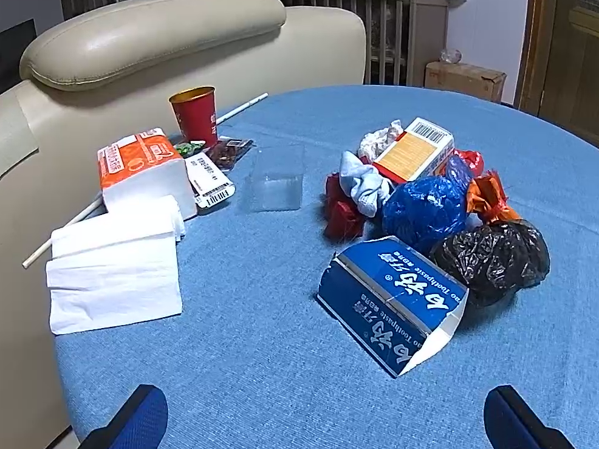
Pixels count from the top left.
For a narrow frame that holds only half the photo, right or left, which half should go in so the blue toothpaste box seen at (403, 307) is excluded? -> Left.
Where should a robot be, right or left of the blue toothpaste box seen at (403, 307), to push it away from the side edge of the picture it's nearest? -> Right.
